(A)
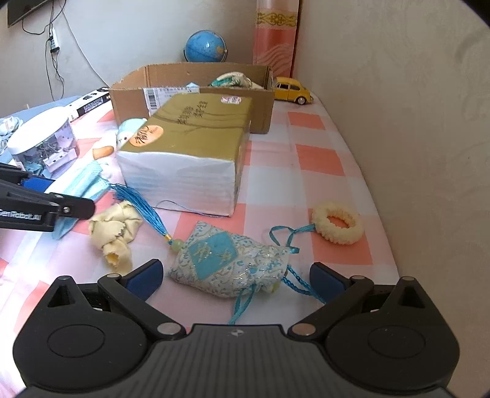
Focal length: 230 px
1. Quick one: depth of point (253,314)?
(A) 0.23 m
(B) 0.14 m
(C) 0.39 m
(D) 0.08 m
B
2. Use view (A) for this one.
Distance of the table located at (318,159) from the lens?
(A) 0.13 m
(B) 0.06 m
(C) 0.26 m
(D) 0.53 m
C
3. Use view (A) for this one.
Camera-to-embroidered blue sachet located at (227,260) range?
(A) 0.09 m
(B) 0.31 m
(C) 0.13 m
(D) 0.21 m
C
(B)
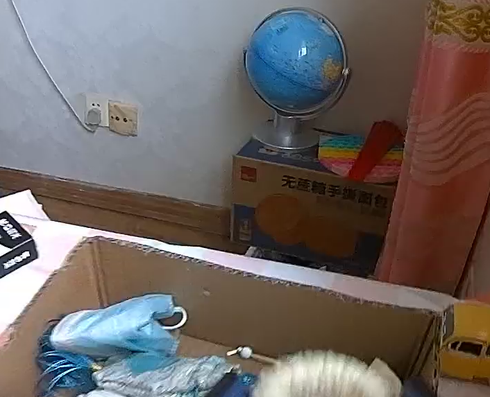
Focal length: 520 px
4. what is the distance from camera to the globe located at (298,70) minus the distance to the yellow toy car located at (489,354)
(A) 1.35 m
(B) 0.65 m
B
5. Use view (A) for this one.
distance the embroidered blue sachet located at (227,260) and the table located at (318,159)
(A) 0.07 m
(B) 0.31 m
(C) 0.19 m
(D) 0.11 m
C
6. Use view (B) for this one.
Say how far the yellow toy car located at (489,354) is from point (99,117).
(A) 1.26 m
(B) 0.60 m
A
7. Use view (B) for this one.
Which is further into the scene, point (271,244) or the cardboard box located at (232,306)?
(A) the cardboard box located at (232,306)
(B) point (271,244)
B
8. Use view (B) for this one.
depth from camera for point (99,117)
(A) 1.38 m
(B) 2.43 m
A
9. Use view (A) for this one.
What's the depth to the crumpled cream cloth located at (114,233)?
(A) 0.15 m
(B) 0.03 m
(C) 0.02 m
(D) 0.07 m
A
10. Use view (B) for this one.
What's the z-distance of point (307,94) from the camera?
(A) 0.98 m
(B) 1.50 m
A
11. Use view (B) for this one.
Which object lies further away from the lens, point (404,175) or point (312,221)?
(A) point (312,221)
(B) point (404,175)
A
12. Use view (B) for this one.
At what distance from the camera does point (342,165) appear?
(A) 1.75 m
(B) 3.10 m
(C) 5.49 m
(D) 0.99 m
D
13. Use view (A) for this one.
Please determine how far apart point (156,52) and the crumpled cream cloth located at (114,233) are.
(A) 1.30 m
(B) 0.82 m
A
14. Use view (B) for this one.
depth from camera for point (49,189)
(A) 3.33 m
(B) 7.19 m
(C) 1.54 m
C
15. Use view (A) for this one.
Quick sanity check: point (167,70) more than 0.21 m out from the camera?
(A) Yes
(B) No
A
